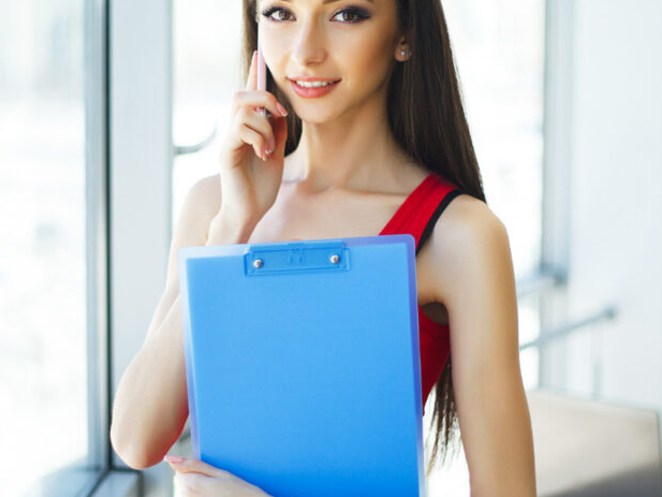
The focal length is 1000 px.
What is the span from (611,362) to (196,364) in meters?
3.39

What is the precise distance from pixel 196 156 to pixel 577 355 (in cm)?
249

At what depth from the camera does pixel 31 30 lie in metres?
1.58

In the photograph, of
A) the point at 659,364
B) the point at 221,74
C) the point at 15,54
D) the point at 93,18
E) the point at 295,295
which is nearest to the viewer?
the point at 295,295

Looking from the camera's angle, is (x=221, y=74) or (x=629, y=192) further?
(x=629, y=192)

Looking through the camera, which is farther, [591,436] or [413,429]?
[591,436]

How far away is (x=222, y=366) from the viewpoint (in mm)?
903

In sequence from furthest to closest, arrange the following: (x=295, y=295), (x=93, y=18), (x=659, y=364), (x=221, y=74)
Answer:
(x=659, y=364) > (x=221, y=74) > (x=93, y=18) > (x=295, y=295)

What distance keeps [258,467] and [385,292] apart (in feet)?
0.68

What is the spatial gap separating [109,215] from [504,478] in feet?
3.72

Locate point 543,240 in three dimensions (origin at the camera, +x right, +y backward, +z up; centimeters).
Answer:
(93, -431, 3)

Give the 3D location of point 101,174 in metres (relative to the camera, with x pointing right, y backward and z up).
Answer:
(-0.42, -1.86, 0.14)

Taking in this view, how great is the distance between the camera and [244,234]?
1.05 m

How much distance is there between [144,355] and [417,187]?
1.13 ft

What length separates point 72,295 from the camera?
181 cm

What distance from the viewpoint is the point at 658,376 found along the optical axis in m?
3.81

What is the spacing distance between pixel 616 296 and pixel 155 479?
2.58 m

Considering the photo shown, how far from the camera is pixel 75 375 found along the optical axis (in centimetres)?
185

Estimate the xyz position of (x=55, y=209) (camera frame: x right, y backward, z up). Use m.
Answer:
(-0.46, -1.70, 0.06)

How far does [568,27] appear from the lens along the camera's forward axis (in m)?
4.21

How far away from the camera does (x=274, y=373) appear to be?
903 mm

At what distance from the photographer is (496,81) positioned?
3770mm
